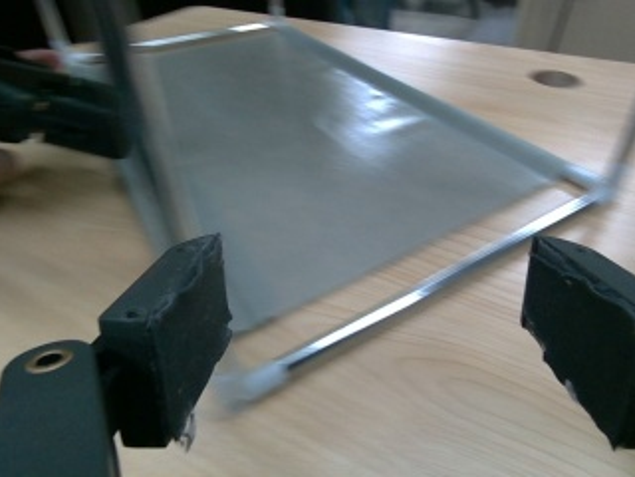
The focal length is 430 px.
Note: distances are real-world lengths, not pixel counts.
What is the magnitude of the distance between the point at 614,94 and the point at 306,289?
1.218 ft

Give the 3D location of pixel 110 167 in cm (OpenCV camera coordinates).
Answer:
(-15.3, -5.2, 32.7)

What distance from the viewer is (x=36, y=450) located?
0.05 metres

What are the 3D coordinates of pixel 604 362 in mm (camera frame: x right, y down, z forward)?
(48, 21, 70)

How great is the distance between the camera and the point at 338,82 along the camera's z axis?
43.7 cm

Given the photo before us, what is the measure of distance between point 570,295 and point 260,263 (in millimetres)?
181

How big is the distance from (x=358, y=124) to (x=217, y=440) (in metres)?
0.27

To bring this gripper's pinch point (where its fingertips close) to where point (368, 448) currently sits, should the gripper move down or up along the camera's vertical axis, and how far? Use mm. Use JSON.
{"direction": "down", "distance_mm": 73}

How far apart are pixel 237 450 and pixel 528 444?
111 millimetres

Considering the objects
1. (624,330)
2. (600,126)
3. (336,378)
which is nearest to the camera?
(624,330)

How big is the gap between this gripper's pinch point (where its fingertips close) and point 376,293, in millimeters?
112

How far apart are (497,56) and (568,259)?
0.48 m

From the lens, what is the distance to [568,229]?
0.25m

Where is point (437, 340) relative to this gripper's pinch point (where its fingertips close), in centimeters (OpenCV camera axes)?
(4.1, 4.1, 8.4)

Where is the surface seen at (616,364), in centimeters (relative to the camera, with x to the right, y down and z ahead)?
(4.9, 2.0, 6.7)

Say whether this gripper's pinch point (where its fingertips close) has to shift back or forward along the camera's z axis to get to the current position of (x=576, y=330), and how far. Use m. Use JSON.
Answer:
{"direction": "back", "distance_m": 0.035}

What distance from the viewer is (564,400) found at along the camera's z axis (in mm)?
170

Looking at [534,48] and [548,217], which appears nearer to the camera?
[548,217]

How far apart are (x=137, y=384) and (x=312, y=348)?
133mm

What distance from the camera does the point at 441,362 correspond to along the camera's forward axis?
7.38 inches

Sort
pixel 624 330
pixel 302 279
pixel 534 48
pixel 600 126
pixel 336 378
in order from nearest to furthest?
pixel 624 330 → pixel 336 378 → pixel 302 279 → pixel 600 126 → pixel 534 48

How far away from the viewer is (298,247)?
0.25 meters

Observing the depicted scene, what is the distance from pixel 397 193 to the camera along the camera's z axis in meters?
0.29

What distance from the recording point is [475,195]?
0.915 feet

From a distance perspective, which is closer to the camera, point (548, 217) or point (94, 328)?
point (94, 328)

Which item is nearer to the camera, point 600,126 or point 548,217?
point 548,217

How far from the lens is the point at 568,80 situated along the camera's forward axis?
1.384 feet
